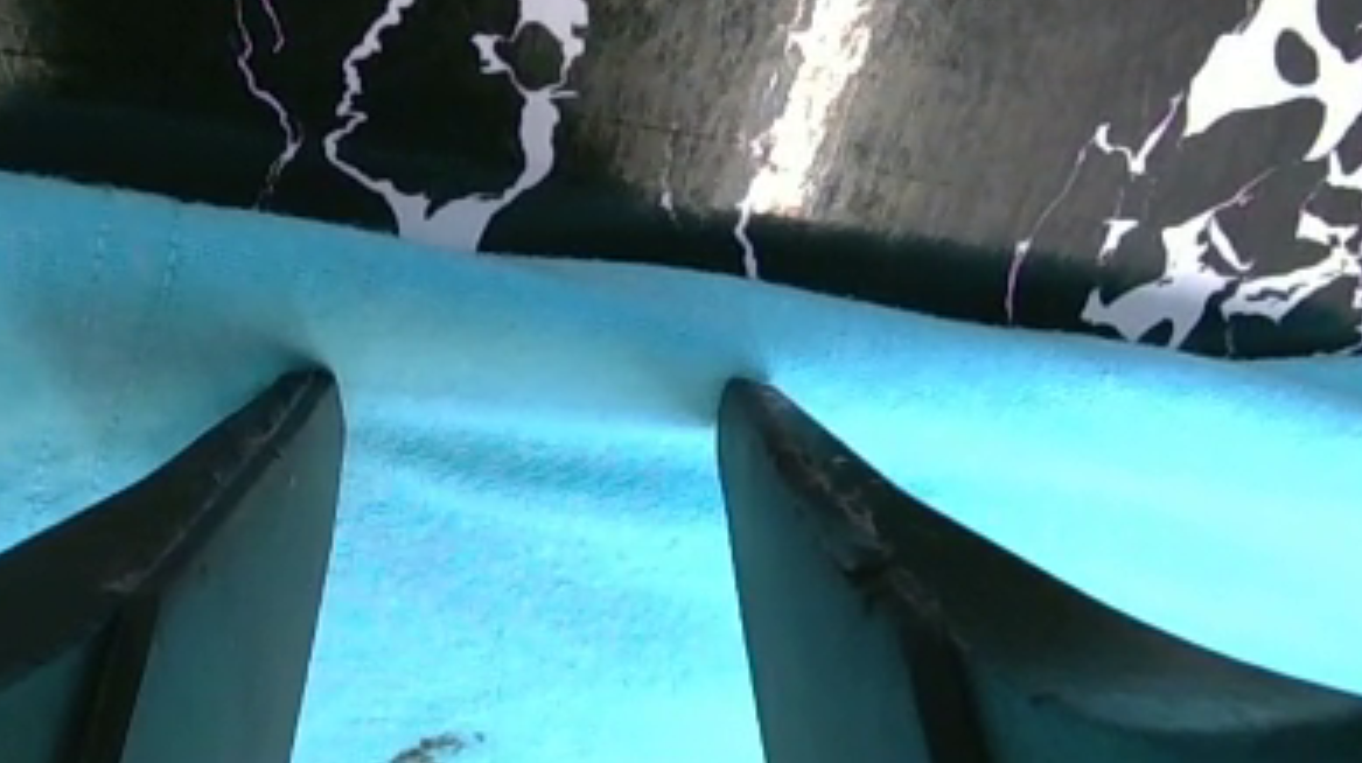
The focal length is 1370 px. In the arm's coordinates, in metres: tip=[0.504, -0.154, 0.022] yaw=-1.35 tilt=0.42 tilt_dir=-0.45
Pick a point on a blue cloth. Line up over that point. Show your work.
Blue cloth: pixel (1353, 523)
Going straight down, the gripper lands at: (514, 394)
Offset right in the image ≈ 0.120 m
Offset up in the image ≈ -0.038 m
Image right, in the arm's axes = (cos(yaw), sin(yaw)) = (cos(-1.35), sin(-1.35)) = (0.219, -0.976)
Image up, in the arm's axes = (-sin(yaw), cos(yaw)) = (0.976, 0.219)
Move = offset right · image right + offset up · image up = 0.120 · (0.219, -0.976) + (-0.038) · (0.976, 0.219) = (-0.011, -0.125) m
New position = tip + move = (0.504, -0.154) + (-0.011, -0.125) = (0.493, -0.279) m
Distance to move = √((-0.011)² + (-0.125)²) = 0.125 m
Lined up to begin with (within 0.02 m)? 0.125 ≥ 0.02, so no
